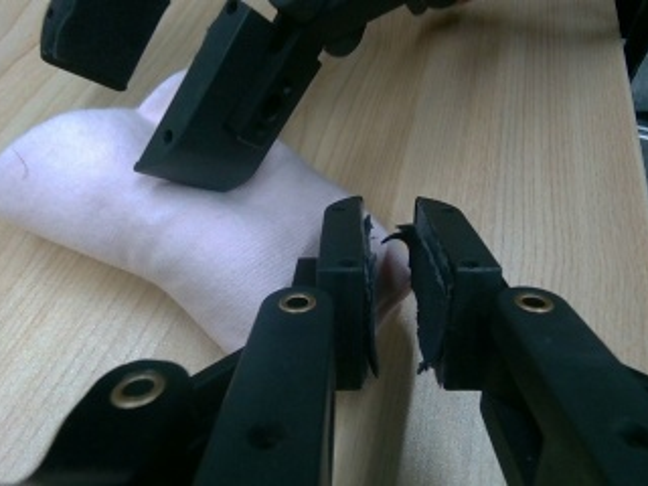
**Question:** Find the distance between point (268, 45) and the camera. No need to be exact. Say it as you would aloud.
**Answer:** Ten centimetres.

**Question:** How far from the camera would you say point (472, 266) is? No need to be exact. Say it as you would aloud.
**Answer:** Seven centimetres.

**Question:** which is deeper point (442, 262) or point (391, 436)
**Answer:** Point (391, 436).

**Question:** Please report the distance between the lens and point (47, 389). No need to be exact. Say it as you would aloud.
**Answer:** Eleven centimetres.

